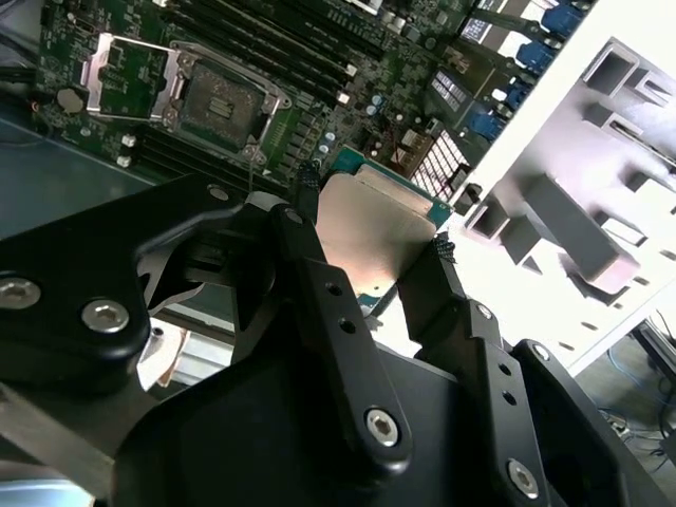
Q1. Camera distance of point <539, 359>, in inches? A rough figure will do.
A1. 4 in

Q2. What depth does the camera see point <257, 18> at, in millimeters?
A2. 314 mm

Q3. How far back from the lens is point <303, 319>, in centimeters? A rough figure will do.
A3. 8 cm

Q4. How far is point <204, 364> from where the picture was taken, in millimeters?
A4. 561 mm

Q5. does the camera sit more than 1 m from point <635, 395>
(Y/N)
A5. Y

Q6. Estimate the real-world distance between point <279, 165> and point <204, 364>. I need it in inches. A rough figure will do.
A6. 13 in

